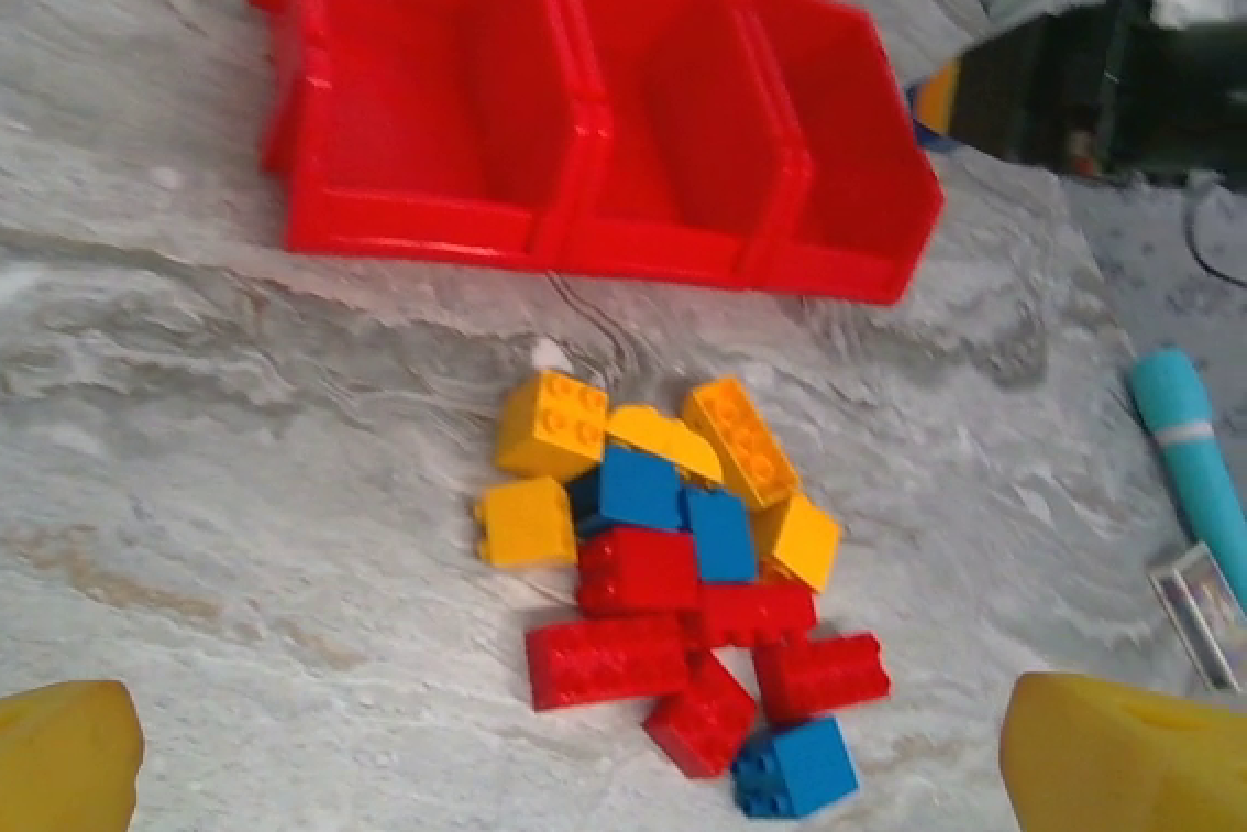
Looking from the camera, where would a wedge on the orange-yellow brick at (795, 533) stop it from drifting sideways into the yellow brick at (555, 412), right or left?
left
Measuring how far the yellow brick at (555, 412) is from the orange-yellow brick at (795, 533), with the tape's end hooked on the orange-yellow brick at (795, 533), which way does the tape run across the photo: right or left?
left
